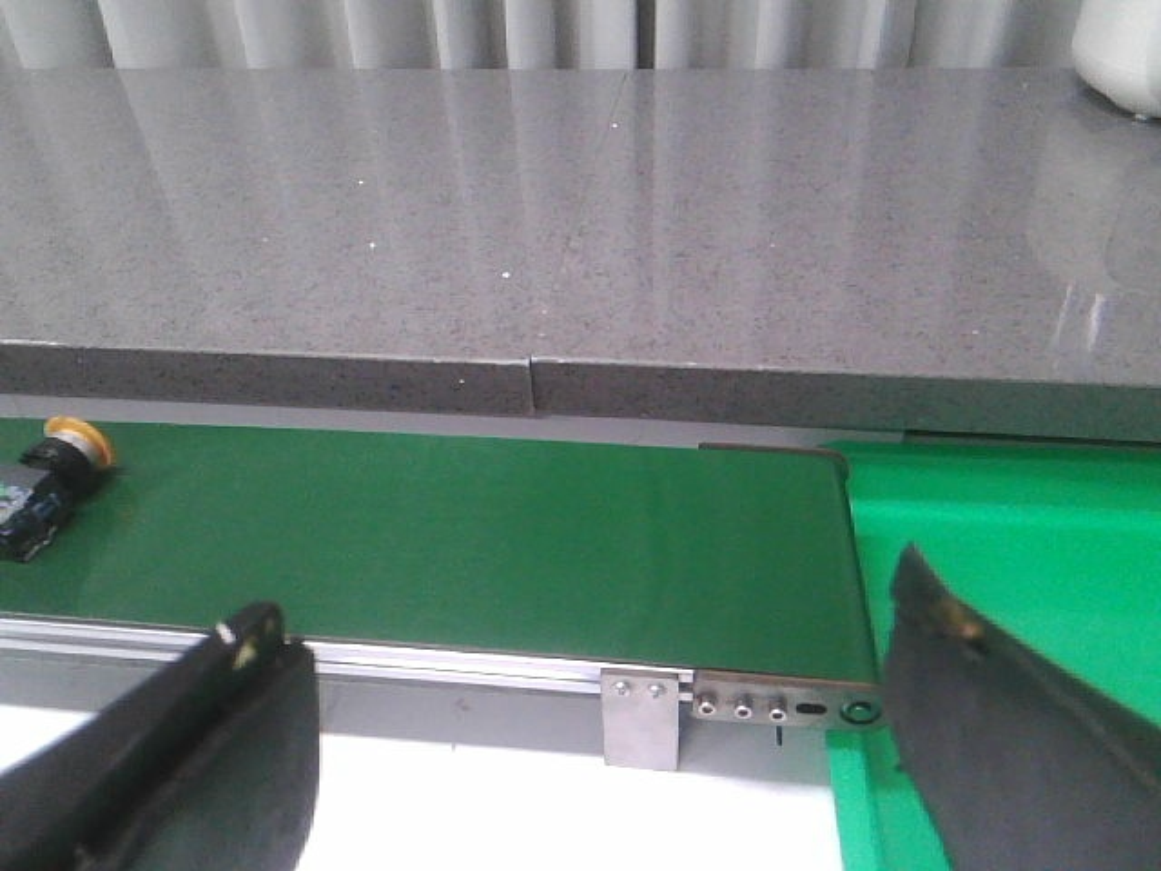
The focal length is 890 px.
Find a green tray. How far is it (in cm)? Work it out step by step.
Position in the image: (546, 548)
Edge pixels: (83, 509), (857, 569)
Apparent span = sqrt((857 - 83)**2 + (569 - 509)**2) = 776 px
Physical span ~ 39.2 cm
Depth = focal length * physical span / apparent span = 890 * 39.2 / 776 = 45.0 cm
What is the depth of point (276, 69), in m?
1.067
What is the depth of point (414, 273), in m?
0.625
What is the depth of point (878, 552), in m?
0.519
